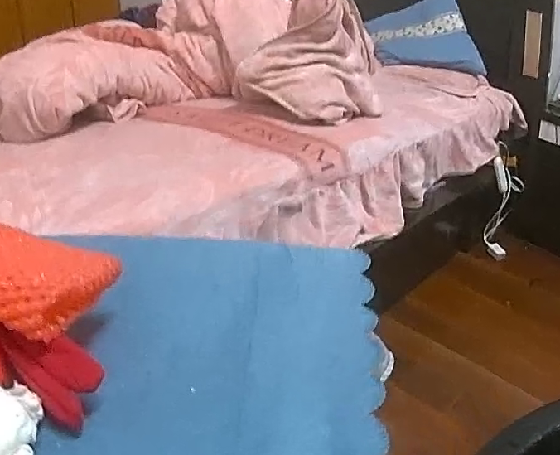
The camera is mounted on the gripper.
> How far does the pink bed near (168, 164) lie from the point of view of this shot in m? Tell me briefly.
It's roughly 0.796 meters from the lens.
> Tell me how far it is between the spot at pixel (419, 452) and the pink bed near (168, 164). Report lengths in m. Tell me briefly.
They're about 0.668 meters apart.
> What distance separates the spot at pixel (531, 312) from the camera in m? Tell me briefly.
It's roughly 1.294 meters from the lens.
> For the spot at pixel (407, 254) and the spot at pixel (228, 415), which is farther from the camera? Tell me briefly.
Probably the spot at pixel (407, 254).
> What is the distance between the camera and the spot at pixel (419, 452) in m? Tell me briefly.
0.850 meters from the camera.
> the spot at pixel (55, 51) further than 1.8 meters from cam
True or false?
false
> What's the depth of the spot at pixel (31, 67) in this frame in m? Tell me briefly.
Looks like 0.929 meters.
